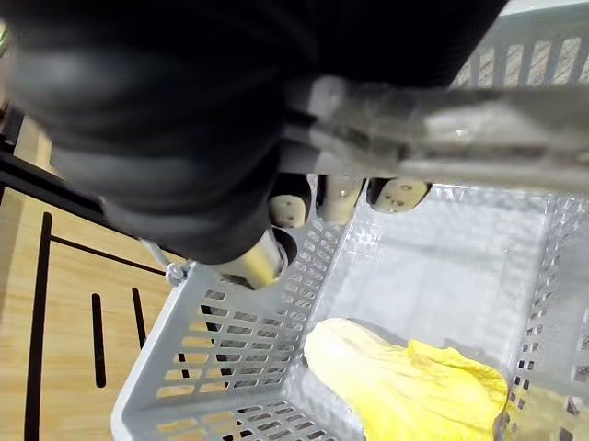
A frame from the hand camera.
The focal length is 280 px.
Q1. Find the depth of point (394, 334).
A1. 11.0 inches

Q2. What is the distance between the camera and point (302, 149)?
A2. 2.6 inches

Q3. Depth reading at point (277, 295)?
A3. 10.8 inches

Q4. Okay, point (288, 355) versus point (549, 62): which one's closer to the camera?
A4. point (549, 62)

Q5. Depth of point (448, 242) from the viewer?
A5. 11.5 inches

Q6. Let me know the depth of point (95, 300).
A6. 26.4 inches

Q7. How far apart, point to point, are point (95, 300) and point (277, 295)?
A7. 24.1 inches

